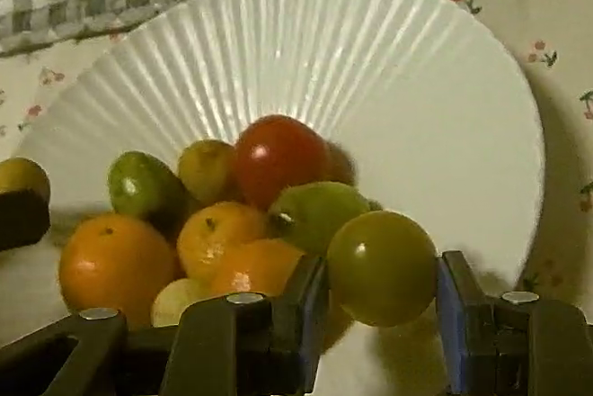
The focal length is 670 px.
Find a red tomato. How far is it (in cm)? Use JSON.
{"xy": [280, 153], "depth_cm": 22.3}
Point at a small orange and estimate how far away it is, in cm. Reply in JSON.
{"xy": [115, 258], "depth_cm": 19.4}
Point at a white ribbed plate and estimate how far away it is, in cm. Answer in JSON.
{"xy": [380, 64], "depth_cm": 25.2}
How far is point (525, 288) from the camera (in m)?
0.20
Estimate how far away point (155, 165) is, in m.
0.24
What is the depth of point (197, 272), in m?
0.20
